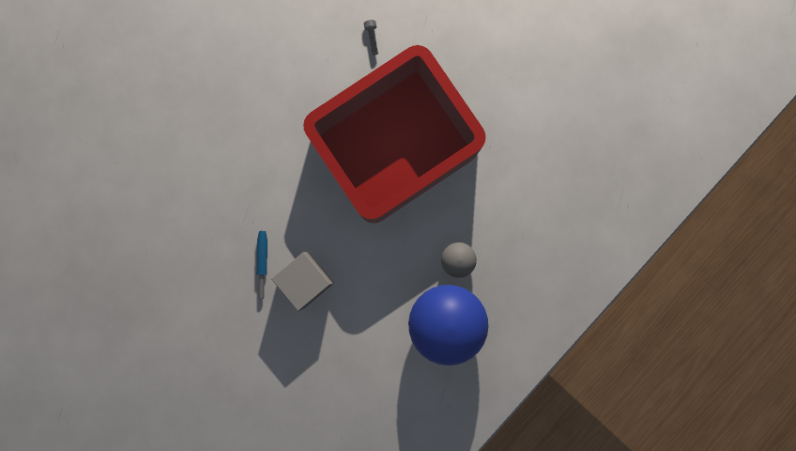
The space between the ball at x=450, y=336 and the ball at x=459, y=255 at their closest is 0.8 centimetres.
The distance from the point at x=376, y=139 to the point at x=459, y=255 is 10.9 centimetres.
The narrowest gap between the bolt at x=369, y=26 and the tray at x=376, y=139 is 2.0 centimetres.
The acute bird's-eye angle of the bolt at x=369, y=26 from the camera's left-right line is 80 degrees.
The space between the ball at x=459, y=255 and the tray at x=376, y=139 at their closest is 4.4 centimetres.
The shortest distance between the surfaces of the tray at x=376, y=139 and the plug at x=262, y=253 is 6.6 centimetres.
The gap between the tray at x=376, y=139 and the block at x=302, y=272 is 4.8 centimetres.
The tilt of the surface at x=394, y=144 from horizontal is 0 degrees.
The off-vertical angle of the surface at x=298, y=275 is 90 degrees.
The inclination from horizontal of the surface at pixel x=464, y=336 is 22 degrees.
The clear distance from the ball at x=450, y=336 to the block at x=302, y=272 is 6.0 centimetres.
